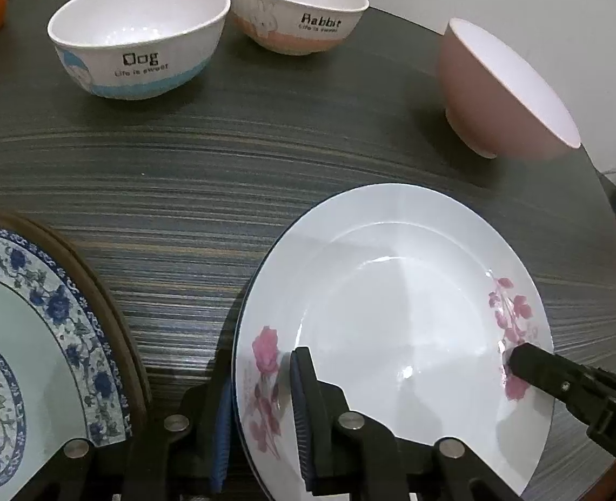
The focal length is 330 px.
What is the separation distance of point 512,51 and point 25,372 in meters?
0.443

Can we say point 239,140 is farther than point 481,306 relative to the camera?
Yes

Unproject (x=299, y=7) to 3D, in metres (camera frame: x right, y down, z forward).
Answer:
(0.000, -0.165, 0.183)

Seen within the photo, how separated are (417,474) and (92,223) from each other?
170 mm

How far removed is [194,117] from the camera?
0.189 meters

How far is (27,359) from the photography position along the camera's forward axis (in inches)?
3.92

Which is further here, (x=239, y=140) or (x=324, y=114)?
(x=324, y=114)

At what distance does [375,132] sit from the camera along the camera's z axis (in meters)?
0.229

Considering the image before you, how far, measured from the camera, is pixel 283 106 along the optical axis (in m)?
0.214

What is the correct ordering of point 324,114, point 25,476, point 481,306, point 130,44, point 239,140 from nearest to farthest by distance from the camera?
1. point 25,476
2. point 130,44
3. point 481,306
4. point 239,140
5. point 324,114

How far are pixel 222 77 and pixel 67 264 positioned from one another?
0.170 meters

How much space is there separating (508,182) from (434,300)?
0.188m

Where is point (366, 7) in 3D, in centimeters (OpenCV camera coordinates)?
(5.1, -18.9, 20.7)

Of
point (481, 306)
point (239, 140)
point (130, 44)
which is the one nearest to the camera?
point (130, 44)

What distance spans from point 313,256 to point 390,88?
0.209 m

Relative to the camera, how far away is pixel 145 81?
152 millimetres

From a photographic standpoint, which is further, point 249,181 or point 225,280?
point 249,181

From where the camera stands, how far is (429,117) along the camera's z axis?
265 mm

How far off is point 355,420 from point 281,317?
2.13 inches

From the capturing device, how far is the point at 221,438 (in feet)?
0.240

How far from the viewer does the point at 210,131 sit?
187 mm

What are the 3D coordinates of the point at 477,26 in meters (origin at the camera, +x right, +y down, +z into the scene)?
(0.168, -0.212, 0.234)

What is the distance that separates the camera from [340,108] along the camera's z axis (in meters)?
0.230
